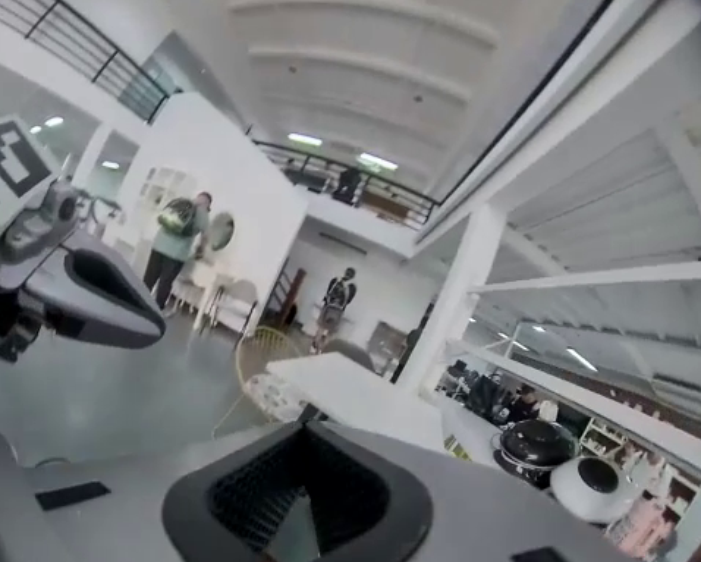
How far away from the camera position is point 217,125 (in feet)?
8.793

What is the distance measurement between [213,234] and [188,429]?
248.9 cm

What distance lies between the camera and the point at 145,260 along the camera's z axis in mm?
2145

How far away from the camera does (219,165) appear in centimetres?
265.9

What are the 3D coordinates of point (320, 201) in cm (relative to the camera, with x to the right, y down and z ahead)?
(-53.7, -151.7, 412.3)

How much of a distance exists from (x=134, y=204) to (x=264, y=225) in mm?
2336

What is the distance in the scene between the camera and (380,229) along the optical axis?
160.88 inches

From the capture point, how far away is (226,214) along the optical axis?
2644mm

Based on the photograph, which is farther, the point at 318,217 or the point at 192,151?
the point at 318,217

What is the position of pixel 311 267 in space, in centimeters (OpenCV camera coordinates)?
(-85.3, -30.3, 486.8)

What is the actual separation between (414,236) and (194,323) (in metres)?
3.827

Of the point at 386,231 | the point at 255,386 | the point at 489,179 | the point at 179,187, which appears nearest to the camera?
the point at 255,386

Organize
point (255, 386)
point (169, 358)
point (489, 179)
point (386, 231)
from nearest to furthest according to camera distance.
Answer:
point (255, 386) → point (169, 358) → point (489, 179) → point (386, 231)

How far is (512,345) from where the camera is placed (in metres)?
1.571

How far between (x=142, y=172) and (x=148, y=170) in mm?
199

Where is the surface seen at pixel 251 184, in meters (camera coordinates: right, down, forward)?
(-1.274, -1.340, 2.689)

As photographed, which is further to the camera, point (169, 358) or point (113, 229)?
point (113, 229)

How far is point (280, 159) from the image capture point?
177.75 inches

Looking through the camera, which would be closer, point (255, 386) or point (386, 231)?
point (255, 386)

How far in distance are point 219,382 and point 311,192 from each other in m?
3.708

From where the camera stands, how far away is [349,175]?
4.399 meters

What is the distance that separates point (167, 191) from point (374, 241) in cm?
348.2

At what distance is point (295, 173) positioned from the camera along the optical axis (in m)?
4.395
